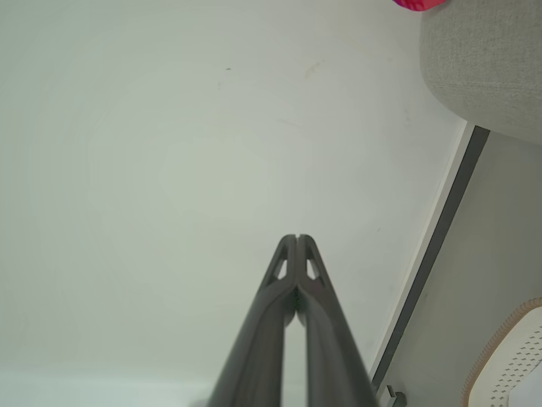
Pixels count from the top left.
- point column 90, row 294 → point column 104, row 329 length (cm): 14
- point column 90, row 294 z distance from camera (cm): 80
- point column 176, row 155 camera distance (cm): 65
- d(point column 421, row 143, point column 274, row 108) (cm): 35
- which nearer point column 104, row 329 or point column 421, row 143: point column 421, row 143
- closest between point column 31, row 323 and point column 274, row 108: point column 274, row 108
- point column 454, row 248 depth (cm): 68
